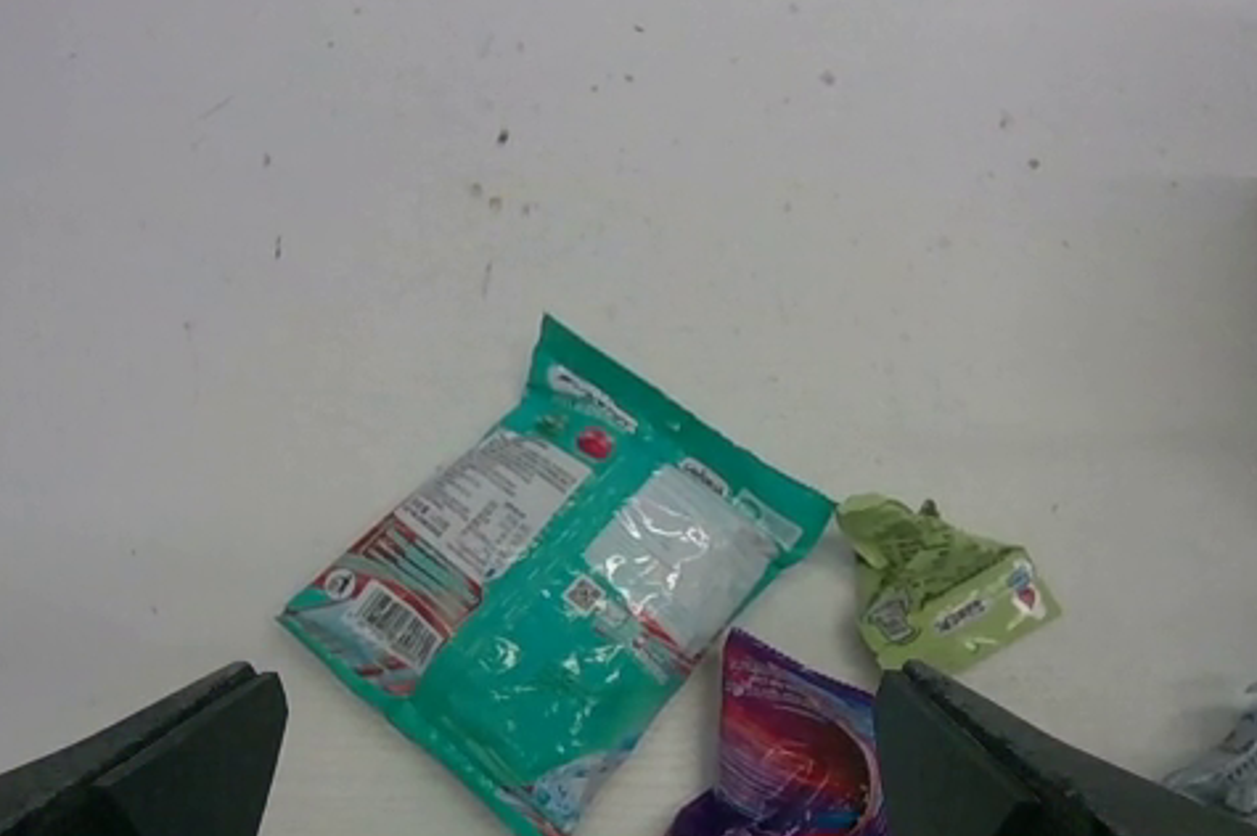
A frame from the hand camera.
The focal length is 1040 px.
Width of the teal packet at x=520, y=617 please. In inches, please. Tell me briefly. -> 6.2 in or so.
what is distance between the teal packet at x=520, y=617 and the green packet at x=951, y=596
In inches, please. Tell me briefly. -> Best guess: 6.9 in.
